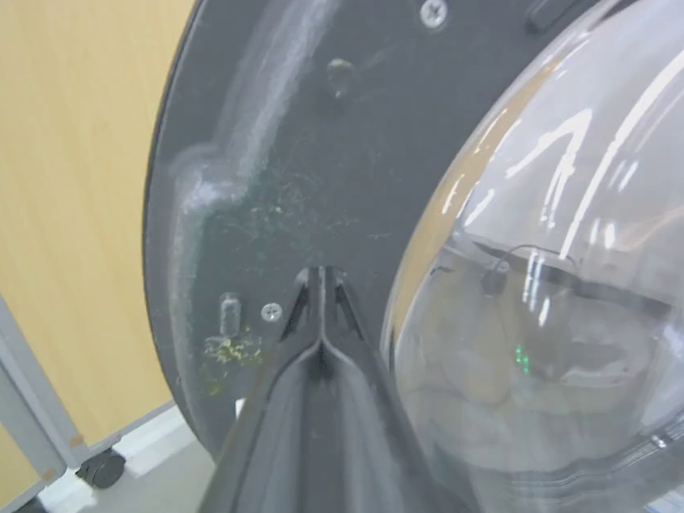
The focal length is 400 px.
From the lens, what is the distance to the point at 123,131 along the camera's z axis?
56.7cm

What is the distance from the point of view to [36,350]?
0.585 m

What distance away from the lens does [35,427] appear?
2.024 feet

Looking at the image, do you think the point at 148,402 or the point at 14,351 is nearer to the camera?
the point at 14,351

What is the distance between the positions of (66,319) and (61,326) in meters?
0.013

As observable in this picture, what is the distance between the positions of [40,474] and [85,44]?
27.46 inches

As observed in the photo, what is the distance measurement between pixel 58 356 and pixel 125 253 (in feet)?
0.640

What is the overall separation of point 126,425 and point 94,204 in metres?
0.443

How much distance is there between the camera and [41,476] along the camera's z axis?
64.9 centimetres

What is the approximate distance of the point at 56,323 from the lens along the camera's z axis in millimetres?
592

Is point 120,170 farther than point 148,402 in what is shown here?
No

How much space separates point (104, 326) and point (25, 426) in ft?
0.646

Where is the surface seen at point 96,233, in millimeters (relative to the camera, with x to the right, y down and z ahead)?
(-378, -35, 589)

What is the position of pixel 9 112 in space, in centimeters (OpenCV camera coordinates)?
(-41.8, -18.1, 46.8)

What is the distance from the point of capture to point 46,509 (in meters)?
0.668

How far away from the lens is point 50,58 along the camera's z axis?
1.569ft

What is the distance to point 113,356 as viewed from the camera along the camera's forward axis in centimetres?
67.6

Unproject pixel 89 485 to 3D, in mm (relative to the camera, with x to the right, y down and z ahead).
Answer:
(-471, 427, 706)

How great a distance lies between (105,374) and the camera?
0.678 m

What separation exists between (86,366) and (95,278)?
162 millimetres
